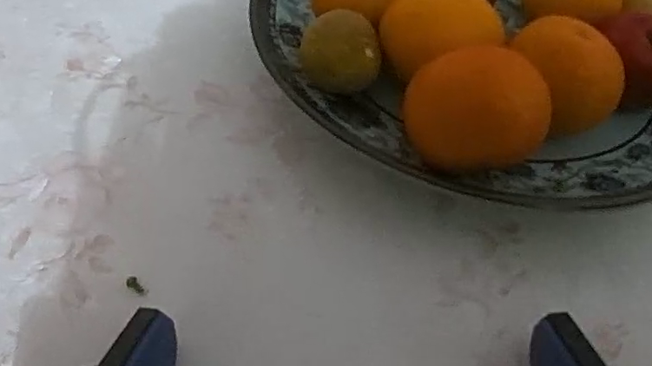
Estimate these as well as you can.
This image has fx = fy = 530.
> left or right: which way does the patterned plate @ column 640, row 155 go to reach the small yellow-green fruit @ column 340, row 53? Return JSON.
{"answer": "left"}
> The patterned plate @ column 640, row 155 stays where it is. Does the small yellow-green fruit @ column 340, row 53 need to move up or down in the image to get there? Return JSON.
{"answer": "down"}
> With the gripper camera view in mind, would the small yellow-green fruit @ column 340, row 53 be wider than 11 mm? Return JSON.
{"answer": true}
